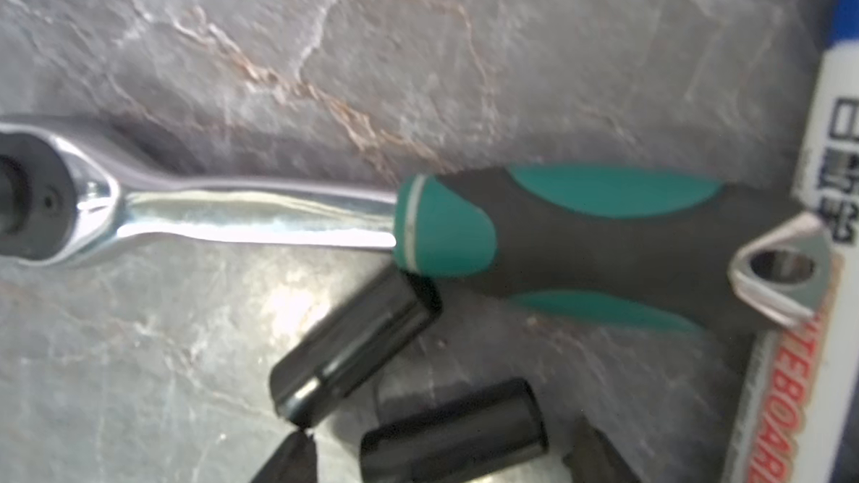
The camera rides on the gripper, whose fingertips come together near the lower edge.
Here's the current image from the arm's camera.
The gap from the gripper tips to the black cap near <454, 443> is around 0.6 centimeters.
